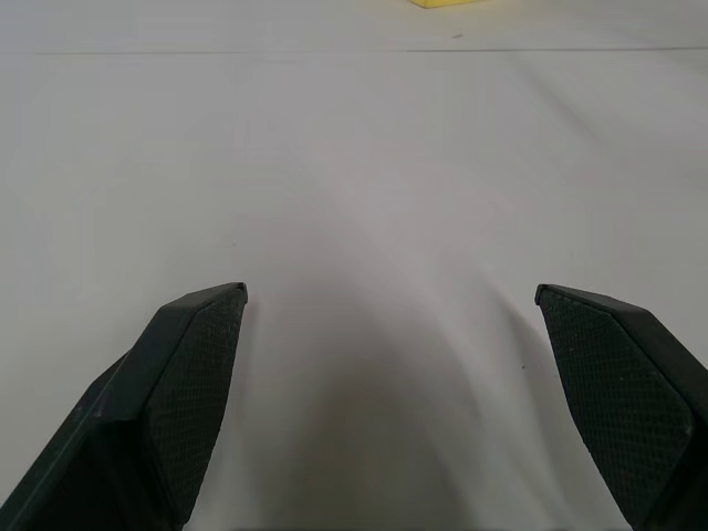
From the viewpoint of this photo, point (185, 424) is 0.067 meters away.
The distance between the lens and point (618, 376) is 0.070 meters.
In camera coordinates, point (220, 385) has a depth of 0.082 meters.
The z-distance from the camera to point (262, 357) is 0.111 meters.
Of point (349, 303) and point (417, 493), the more distant from the viewpoint is point (349, 303).
Point (365, 398) sits 0.107 meters from the camera.
Point (365, 398) and point (618, 376) sit about 0.056 meters from each other.
